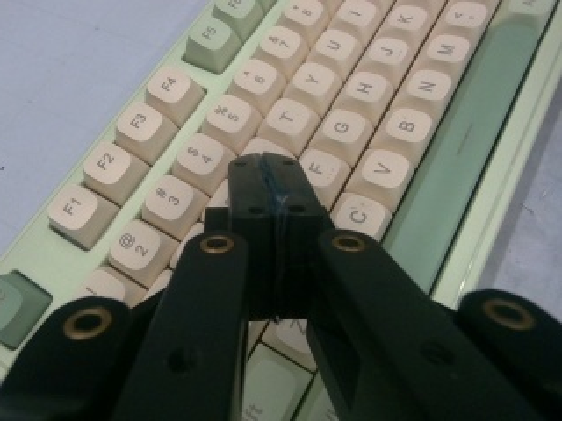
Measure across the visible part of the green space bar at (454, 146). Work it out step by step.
True span ~ 1.7 cm
Edge pixels: (435, 137), (485, 162)
Span in the image = sqrt((485 - 435)**2 + (162 - 137)**2) = 56 px
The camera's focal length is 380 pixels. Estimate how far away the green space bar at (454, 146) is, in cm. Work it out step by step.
Depth = focal length * true span / span in the image = 380 * 1.7 / 56 = 11.5 cm
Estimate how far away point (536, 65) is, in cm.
13.9
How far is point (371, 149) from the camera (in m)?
0.129
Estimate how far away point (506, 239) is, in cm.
13.6
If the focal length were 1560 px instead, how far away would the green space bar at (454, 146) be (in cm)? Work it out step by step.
Depth = focal length * true span / span in the image = 1560 * 1.7 / 56 = 47.4 cm
